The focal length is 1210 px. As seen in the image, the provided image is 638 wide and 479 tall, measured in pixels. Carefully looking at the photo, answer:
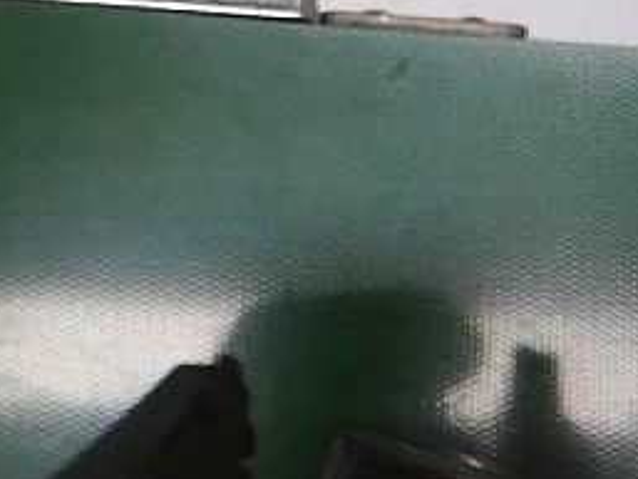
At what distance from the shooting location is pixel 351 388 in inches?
7.19

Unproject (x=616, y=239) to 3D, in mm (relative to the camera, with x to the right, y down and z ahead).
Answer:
(45, 0, 182)

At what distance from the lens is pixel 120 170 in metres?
0.188

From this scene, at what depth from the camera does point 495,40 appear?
0.186m

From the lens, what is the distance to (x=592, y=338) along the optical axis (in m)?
0.181

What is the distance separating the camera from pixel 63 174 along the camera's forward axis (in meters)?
0.188

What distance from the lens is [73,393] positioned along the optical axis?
18.5cm

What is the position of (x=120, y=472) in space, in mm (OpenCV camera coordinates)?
(-15, 18, 99)

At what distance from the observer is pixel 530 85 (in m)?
0.185

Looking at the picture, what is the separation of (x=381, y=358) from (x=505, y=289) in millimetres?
21

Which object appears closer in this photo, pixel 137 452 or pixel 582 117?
pixel 137 452

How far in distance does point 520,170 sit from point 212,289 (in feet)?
0.163

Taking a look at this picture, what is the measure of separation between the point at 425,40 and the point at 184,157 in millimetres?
41

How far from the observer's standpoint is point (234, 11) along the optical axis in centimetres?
18.7

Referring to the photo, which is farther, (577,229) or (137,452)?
(577,229)

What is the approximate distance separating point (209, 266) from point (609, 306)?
0.060 metres

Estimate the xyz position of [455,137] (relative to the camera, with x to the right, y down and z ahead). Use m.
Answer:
(0.021, -0.016, 0.185)

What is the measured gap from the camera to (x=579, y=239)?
0.599ft

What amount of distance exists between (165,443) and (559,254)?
0.303 ft
